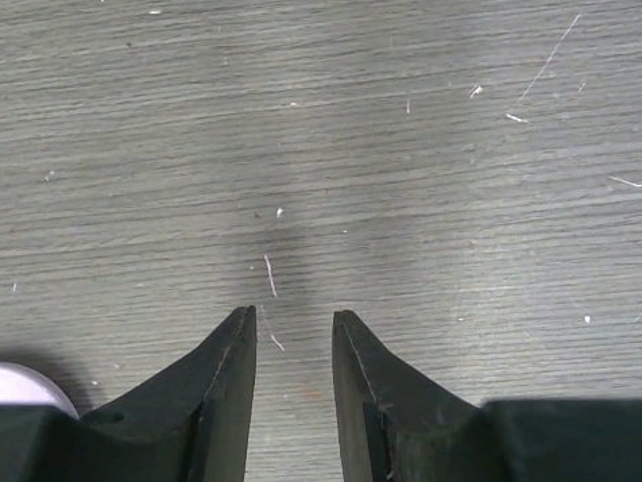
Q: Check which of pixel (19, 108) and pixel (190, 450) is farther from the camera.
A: pixel (19, 108)
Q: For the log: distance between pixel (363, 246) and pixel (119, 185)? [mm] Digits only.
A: 99
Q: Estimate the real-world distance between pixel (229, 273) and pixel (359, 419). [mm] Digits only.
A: 136
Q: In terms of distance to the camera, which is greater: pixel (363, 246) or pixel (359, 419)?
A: pixel (363, 246)
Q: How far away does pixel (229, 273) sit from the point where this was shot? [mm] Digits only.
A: 208
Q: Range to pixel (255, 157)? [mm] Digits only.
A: 205
